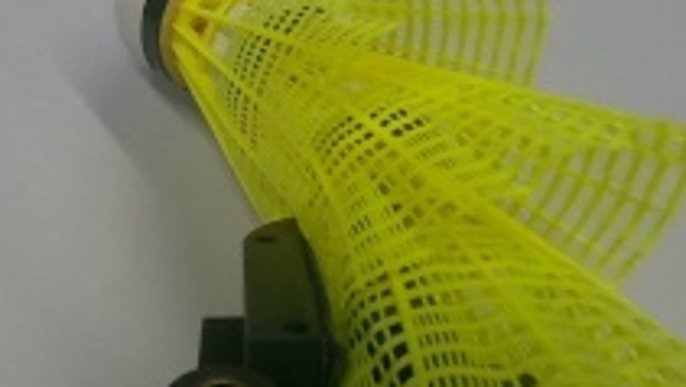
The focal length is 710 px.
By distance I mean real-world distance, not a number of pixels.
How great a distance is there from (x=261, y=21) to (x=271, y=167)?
25mm

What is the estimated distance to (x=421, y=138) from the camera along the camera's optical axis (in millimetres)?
91

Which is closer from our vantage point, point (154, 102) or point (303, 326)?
point (303, 326)

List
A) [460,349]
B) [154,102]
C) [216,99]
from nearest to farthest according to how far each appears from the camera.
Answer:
1. [460,349]
2. [216,99]
3. [154,102]

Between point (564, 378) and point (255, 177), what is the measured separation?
0.057 m

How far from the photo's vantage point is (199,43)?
0.382 feet

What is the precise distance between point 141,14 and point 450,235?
80mm

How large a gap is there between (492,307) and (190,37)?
2.81 inches

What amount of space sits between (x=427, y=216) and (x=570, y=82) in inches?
4.56

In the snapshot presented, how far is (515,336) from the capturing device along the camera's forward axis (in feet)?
0.237

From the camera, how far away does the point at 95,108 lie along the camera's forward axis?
149 mm

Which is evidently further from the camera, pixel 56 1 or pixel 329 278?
pixel 56 1

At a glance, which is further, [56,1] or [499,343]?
[56,1]

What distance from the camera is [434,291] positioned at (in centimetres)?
7.5

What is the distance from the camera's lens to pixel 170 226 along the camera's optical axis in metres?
0.134

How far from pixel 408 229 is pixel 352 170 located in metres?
0.011

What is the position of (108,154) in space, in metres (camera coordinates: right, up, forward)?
(-0.048, 0.008, 0.142)

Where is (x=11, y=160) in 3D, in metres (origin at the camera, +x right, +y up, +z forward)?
(-0.067, 0.007, 0.136)

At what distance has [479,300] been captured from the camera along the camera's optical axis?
0.075 m

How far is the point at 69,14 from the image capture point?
0.544 ft

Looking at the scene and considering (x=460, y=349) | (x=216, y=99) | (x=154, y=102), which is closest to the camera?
(x=460, y=349)

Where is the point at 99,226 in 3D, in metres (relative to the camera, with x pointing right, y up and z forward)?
(-0.047, -0.006, 0.131)

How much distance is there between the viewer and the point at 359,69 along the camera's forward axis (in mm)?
99
